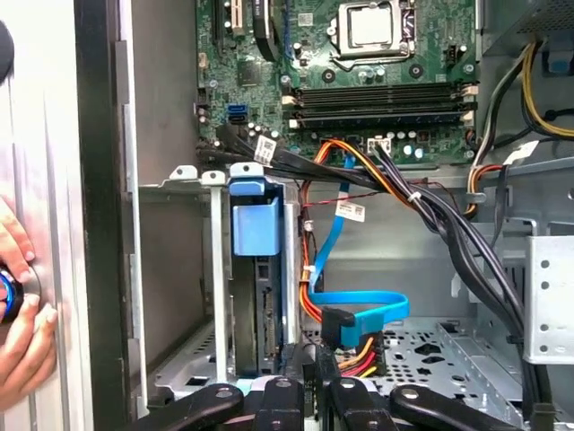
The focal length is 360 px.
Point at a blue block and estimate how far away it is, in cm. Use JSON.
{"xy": [256, 222], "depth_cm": 18.5}
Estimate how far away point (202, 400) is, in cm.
10.0
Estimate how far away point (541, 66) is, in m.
0.301
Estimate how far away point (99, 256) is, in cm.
17.8
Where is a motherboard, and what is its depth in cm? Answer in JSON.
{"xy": [300, 72], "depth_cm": 31.6}
